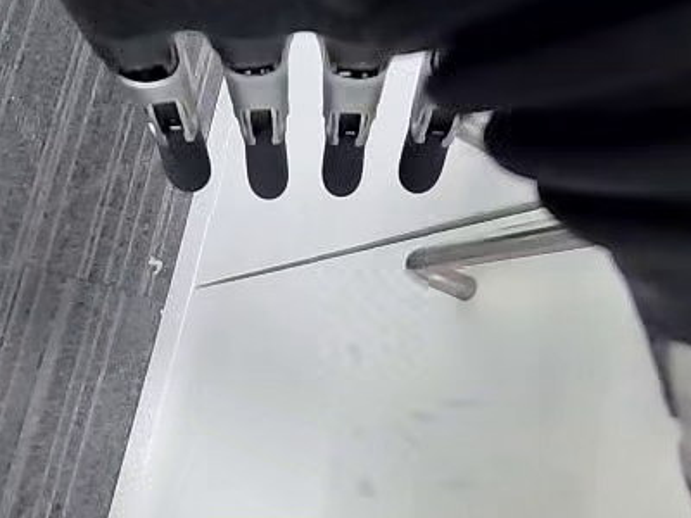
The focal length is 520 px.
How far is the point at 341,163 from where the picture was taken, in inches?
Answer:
6.0 in
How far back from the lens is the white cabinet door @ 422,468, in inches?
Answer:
7.0 in
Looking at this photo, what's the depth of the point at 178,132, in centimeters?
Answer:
13.7 cm
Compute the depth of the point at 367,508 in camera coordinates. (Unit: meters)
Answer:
0.197 m
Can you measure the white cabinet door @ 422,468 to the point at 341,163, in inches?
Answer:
4.1 in
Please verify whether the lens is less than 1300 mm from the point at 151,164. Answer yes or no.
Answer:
Yes
